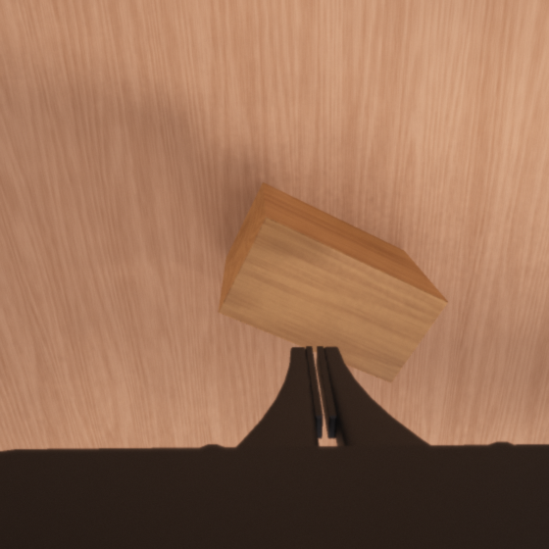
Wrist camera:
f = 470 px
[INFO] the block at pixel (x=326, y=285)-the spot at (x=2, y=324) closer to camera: The block at pixel (x=326, y=285)
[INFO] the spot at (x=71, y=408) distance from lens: 11.0 in
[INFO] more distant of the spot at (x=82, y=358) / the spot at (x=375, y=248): The spot at (x=82, y=358)
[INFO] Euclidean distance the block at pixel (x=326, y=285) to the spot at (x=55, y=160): 5.6 in
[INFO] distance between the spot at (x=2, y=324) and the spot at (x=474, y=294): 10.3 in
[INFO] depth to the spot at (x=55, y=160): 8.8 in
